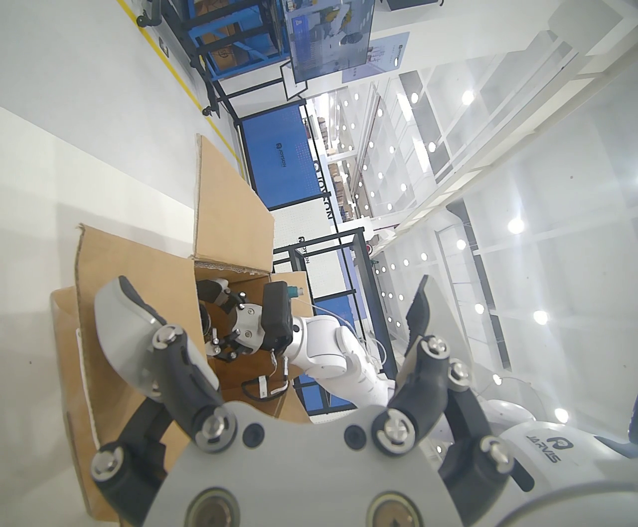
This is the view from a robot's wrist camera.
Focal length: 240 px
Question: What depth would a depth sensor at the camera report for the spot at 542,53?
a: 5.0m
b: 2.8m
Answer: b

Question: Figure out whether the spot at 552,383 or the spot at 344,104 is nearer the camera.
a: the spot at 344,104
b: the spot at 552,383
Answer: b

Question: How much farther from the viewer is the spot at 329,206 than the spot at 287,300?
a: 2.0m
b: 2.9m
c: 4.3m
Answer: b

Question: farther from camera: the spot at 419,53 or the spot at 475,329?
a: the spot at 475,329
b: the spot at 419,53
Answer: a

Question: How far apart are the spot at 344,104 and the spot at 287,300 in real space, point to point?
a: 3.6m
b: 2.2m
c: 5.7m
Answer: c

